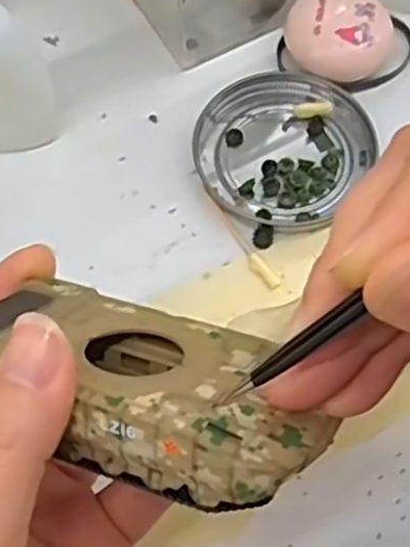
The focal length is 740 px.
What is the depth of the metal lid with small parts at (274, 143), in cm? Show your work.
Endpoints: (191, 153), (379, 153)
Actual size ≈ 8.4 cm
Apparent size = 379 − 191 = 188 px
Depth = focal length × actual size / apparent size = 740 × 8.4 / 188 = 33.1 cm
